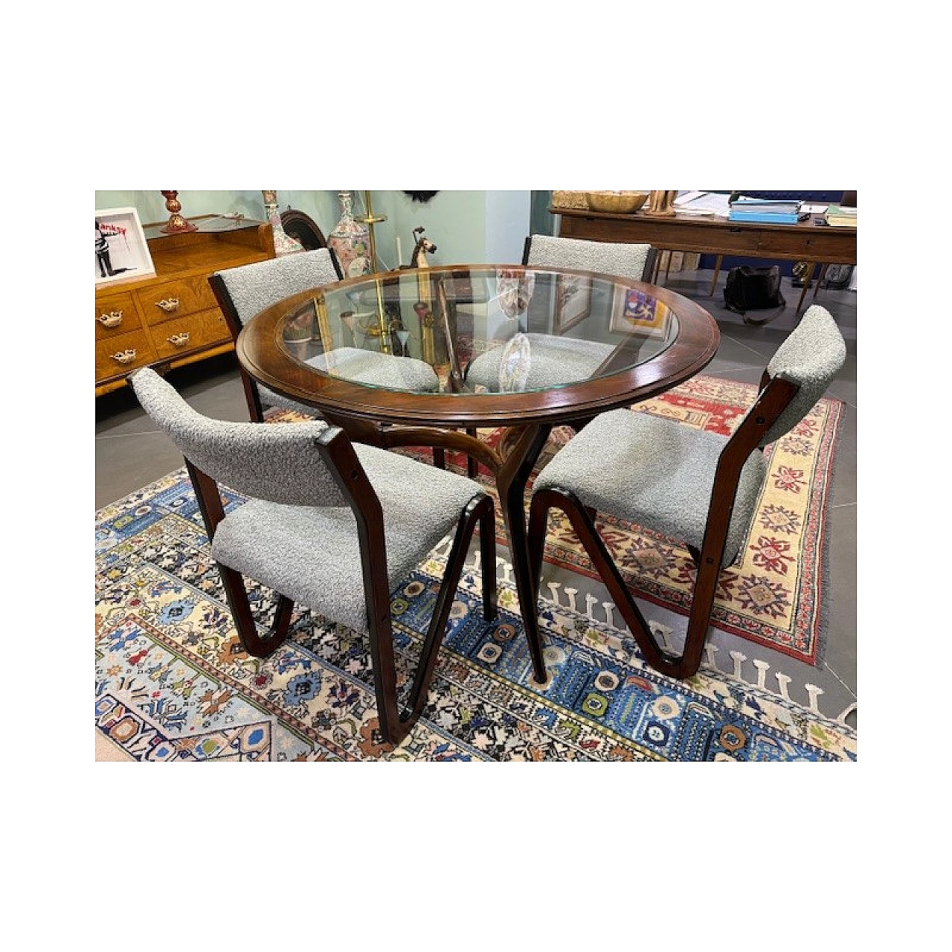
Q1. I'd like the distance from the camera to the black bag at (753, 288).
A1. 14.0 ft

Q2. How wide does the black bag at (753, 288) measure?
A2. 1.1 ft

